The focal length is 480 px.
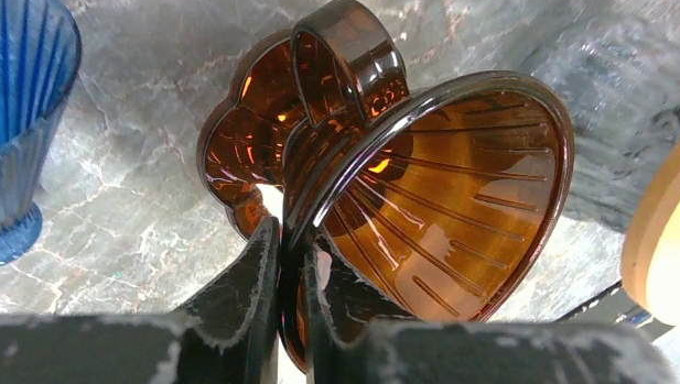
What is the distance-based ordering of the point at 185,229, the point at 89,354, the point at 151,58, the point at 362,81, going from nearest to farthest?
the point at 89,354 < the point at 362,81 < the point at 151,58 < the point at 185,229

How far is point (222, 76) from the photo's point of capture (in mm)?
189

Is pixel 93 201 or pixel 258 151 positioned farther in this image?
pixel 93 201

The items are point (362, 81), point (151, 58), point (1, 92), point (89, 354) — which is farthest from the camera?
point (151, 58)

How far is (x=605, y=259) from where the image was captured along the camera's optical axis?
385 mm

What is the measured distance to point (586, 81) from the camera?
21.8cm

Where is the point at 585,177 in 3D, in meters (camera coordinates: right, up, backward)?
(0.110, 0.007, -0.224)

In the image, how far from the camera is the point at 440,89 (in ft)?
0.38

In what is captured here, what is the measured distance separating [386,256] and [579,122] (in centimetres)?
10.9

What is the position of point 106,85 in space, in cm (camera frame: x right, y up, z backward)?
(-8.9, 4.1, -17.2)

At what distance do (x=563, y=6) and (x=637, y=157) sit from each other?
0.296 ft

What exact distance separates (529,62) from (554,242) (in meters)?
0.16

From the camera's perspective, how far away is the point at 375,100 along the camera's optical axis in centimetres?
11.9

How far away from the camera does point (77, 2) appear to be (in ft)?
0.51

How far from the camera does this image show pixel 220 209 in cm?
22.1

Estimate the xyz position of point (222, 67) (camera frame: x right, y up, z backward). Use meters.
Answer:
(-0.048, 0.050, -0.187)

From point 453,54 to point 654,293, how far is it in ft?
0.42

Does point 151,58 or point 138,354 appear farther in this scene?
point 151,58

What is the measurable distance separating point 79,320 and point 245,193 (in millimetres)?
144

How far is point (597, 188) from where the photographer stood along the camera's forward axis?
22.0 cm

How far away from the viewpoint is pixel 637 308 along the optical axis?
1.461 ft

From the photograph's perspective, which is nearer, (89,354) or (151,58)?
(89,354)

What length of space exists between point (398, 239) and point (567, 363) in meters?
0.15
